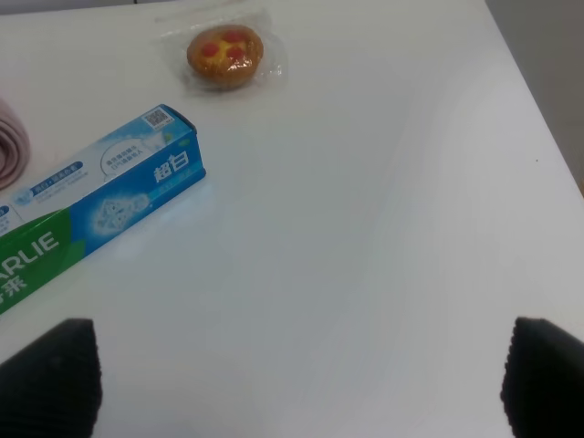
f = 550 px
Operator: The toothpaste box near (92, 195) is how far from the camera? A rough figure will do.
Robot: 40 centimetres
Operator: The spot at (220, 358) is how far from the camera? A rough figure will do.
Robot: 38 centimetres
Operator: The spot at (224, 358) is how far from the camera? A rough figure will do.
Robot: 38 centimetres
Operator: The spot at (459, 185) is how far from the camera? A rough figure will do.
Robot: 46 centimetres
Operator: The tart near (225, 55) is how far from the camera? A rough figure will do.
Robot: 52 centimetres
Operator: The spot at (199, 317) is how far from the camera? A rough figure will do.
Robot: 40 centimetres
